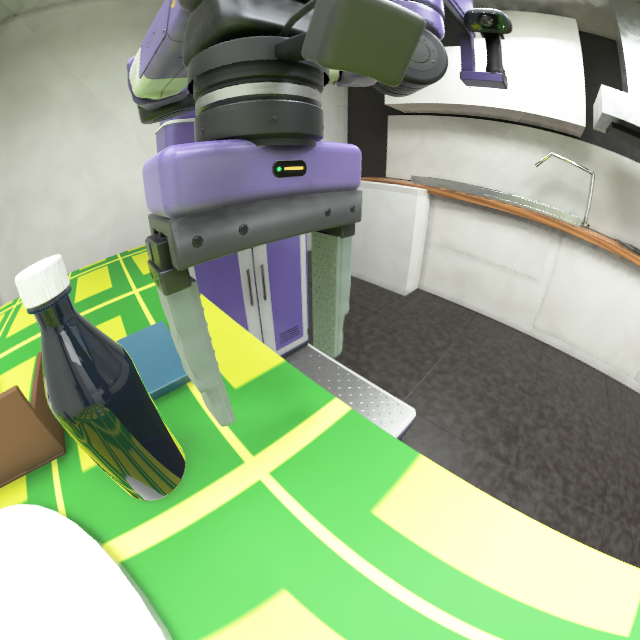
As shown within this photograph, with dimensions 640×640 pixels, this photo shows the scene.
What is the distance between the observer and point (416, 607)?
0.310ft

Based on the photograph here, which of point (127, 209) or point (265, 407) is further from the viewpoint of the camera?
point (127, 209)

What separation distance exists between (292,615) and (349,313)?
72.08 inches

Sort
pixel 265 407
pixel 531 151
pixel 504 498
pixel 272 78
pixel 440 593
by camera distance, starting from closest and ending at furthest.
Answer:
pixel 272 78, pixel 440 593, pixel 265 407, pixel 504 498, pixel 531 151

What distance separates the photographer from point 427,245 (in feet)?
6.702

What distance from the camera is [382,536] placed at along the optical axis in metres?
0.143

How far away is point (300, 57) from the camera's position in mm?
66

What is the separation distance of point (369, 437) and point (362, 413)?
0.763 metres

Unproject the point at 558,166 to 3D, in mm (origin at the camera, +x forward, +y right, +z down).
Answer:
(1355, 1914, -1232)

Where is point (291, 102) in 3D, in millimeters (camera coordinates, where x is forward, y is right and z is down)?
(85, -11, -87)

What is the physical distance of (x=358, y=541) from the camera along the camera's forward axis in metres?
0.141

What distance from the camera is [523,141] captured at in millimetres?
1479

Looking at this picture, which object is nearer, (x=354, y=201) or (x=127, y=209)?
(x=354, y=201)

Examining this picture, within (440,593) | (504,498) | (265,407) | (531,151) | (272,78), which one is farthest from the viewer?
(531,151)

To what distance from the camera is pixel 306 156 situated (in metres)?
0.111

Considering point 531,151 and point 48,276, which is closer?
point 48,276

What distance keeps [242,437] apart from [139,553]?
0.446 ft

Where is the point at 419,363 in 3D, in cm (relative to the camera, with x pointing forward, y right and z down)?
(144.3, 55.3, 24.2)

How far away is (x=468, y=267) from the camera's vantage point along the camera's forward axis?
1854 mm

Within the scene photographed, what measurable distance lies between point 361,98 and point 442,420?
10.600 feet

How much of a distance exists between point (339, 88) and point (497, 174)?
6.515 feet

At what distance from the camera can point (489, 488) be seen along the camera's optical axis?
2.569 ft

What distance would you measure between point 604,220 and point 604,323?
2.879 ft
